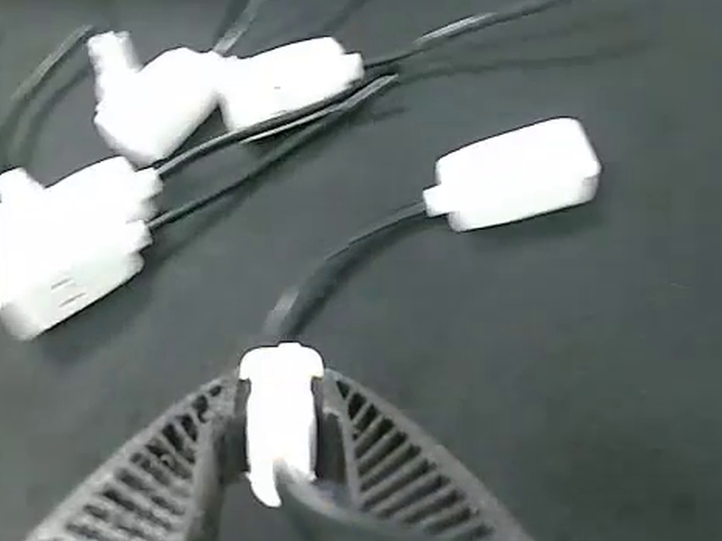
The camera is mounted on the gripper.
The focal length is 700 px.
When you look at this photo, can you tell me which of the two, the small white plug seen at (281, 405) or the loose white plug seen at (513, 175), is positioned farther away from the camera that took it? the loose white plug
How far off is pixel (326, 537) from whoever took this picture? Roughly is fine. 88 millimeters
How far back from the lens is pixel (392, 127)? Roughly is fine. 311 millimeters
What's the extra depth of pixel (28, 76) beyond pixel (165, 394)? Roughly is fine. 100 millimeters
